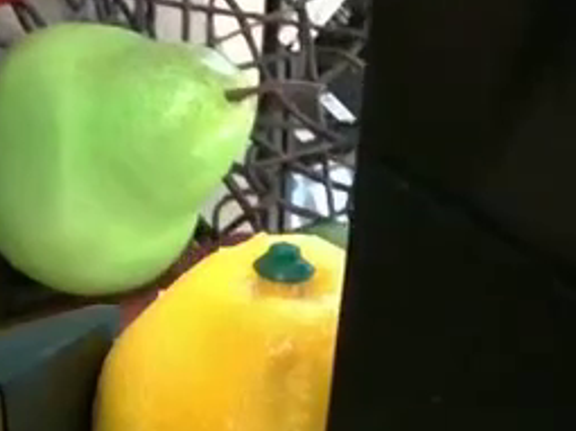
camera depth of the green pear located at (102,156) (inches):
6.3
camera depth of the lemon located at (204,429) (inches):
3.0
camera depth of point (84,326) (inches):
3.3
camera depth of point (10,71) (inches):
6.4
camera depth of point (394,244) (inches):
2.3
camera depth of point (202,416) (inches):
3.0
